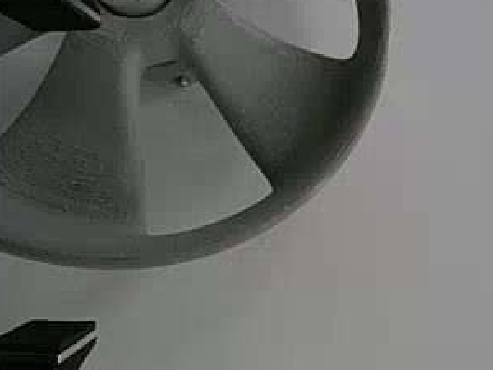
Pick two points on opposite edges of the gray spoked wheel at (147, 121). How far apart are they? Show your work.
Physical span ≈ 17.8 cm
Edges: (17, 121), (365, 121)
Apparent span = 365 − 17 = 348 px
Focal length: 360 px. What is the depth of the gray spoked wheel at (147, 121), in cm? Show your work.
Depth = focal length × physical span / apparent span = 360 × 17.8 / 348 = 18.4 cm
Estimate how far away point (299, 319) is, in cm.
27.3
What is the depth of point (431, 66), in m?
0.292
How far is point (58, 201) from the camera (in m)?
0.177
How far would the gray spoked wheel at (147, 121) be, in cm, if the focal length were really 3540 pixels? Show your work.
Depth = focal length × physical span / apparent span = 3540 × 17.8 / 348 = 181.1 cm
